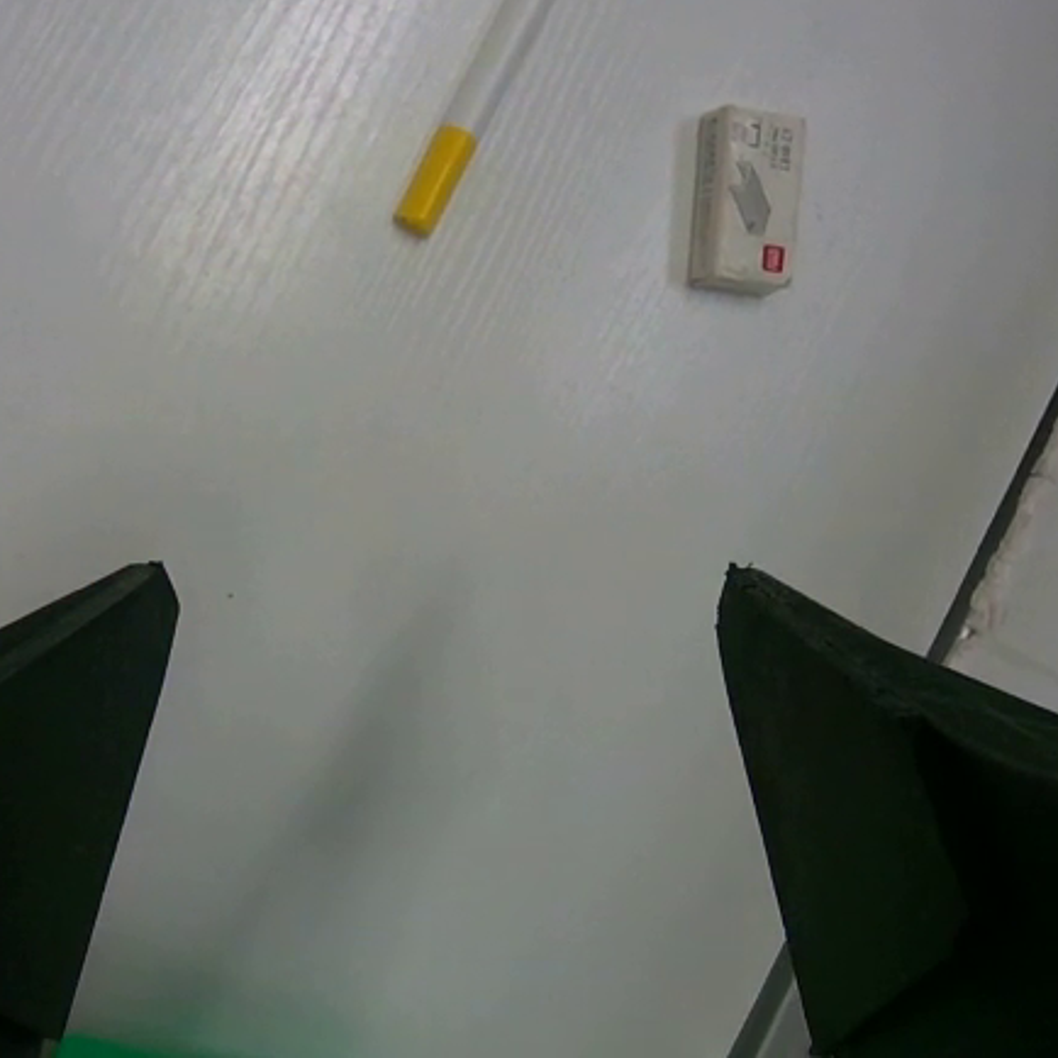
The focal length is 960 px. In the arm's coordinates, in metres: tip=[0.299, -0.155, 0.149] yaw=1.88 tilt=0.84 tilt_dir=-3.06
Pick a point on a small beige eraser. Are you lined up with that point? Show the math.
Small beige eraser: pixel (749, 149)
Where the gripper would land if lowered vertically: (341, 509)
Offset right in the picture ≈ 0.129 m
Offset up in the picture ≈ 0.111 m
Picture right, in the arm's axes = (cos(yaw), sin(yaw)) = (cos(1.88), sin(1.88)) = (-0.304, 0.953)
Picture up, in the arm's axes = (-sin(yaw), cos(yaw)) = (-0.953, -0.304)
Move = offset right × picture right + offset up × picture up = 0.129 × (-0.304, 0.953) + 0.111 × (-0.953, -0.304) = (-0.145, 0.089) m
New position = tip + move = (0.299, -0.155) + (-0.145, 0.089) = (0.154, -0.066) m
Distance to move = √((-0.145)² + 0.089²) = 0.170 m
Lined up (within 0.02 m)? 0.170 ≥ 0.02, so no
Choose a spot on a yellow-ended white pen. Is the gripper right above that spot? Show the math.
Yellow-ended white pen: pixel (447, 157)
Where the gripper would land if lowered vertically: (341, 509)
Offset right in the picture ≈ 0.032 m
Offset up in the picture ≈ 0.103 m
Picture right, in the arm's axes = (cos(yaw), sin(yaw)) = (cos(1.88), sin(1.88)) = (-0.304, 0.953)
Picture up, in the arm's axes = (-sin(yaw), cos(yaw)) = (-0.953, -0.304)
Move = offset right × picture right + offset up × picture up = 0.032 × (-0.304, 0.953) + 0.103 × (-0.953, -0.304) = (-0.108, -0.001) m
New position = tip + move = (0.299, -0.155) + (-0.108, -0.001) = (0.191, -0.156) m
Distance to move = √((-0.108)² + (-0.001)²) = 0.108 m
Lined up (within 0.02 m)? 0.108 ≥ 0.02, so no
